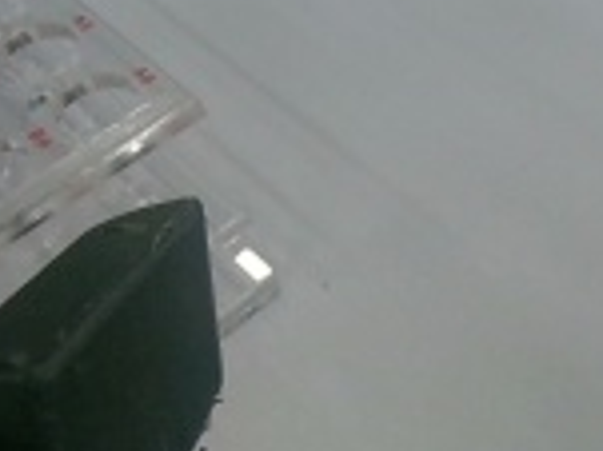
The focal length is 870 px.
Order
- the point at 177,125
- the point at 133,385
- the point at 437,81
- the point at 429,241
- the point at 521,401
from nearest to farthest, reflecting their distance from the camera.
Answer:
the point at 133,385, the point at 177,125, the point at 521,401, the point at 429,241, the point at 437,81

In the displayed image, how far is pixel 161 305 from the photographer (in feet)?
0.291

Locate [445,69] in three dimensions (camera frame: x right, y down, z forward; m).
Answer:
(0.046, -0.050, 0.275)

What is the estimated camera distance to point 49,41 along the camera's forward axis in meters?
0.204

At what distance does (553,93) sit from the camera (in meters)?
0.261

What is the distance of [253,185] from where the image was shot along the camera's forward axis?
0.262 meters

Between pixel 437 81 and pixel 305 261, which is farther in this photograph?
pixel 437 81

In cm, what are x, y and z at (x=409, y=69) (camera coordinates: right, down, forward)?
(3.5, -5.0, 27.8)

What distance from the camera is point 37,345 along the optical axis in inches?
2.97

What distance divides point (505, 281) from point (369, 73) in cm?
9.0

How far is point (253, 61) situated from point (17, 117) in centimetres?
11.5

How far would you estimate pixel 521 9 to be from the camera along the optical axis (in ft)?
0.937

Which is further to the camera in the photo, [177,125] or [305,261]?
[305,261]

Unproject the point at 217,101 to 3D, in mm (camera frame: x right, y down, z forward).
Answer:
(-25, -39, 286)

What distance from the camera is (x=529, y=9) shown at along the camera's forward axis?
285mm

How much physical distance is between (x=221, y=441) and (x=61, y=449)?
147mm

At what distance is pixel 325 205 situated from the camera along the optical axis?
0.829 feet

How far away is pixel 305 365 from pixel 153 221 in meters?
0.132

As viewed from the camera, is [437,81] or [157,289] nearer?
[157,289]

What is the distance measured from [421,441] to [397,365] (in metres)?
0.021

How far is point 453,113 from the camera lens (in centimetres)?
26.4

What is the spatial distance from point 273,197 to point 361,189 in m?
0.025

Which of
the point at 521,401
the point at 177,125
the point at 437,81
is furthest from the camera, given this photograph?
the point at 437,81
